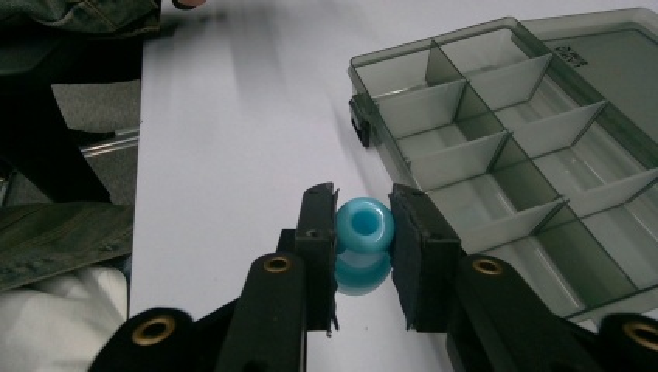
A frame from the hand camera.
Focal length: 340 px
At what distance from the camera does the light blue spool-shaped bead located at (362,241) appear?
Around 8.9 centimetres.
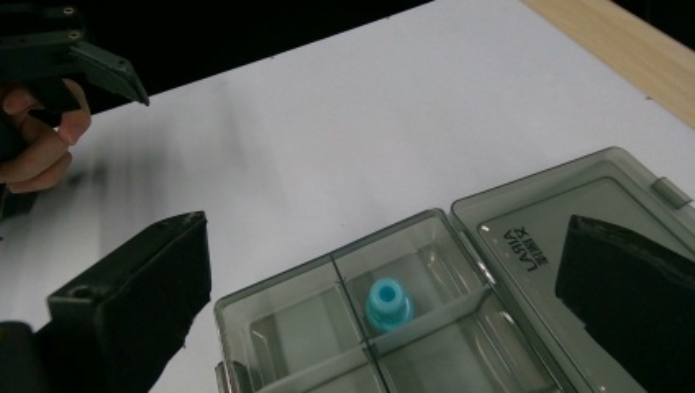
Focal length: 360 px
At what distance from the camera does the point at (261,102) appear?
Around 32.0 centimetres.
